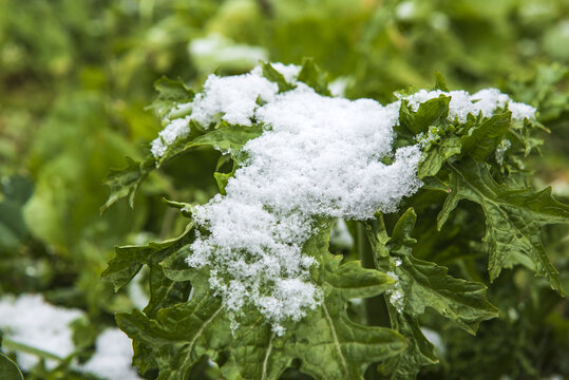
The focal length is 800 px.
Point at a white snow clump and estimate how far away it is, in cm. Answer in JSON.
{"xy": [302, 184], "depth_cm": 33.7}
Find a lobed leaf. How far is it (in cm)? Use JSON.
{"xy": [507, 217], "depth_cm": 33.8}
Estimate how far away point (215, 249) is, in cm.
32.8
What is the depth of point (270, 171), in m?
0.344
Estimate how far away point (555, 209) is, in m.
0.332
